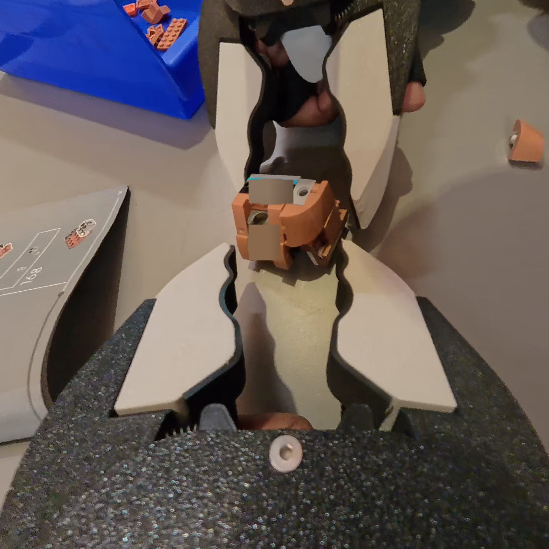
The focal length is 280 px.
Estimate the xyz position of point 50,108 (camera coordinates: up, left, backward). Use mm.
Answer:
(164, 218, -278)

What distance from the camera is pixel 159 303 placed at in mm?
92

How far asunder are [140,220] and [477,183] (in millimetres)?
231

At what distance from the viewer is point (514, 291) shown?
5.56 inches

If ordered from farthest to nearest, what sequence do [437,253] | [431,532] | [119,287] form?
[119,287], [437,253], [431,532]

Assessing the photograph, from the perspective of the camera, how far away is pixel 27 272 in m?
0.174

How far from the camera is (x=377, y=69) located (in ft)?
0.373

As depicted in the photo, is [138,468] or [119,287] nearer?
[138,468]

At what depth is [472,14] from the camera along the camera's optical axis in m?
0.224

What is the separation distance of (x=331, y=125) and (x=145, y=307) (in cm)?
19.2

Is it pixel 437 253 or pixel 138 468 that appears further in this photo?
pixel 437 253

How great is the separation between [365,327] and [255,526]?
2.06 inches

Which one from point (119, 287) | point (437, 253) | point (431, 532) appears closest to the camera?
point (431, 532)

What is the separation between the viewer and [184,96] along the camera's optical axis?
200mm

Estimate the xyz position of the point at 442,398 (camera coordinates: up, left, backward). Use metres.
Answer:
(-0.028, -0.038, -0.062)

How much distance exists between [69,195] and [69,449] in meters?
0.231

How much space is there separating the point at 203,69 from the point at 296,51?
51 mm

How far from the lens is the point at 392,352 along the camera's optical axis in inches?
2.85

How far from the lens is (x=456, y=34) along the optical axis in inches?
8.62

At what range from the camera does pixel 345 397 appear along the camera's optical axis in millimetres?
74

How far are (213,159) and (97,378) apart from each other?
7.31 inches

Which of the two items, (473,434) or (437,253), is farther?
(437,253)

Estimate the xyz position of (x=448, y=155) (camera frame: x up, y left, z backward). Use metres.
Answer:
(0.081, -0.119, -0.178)
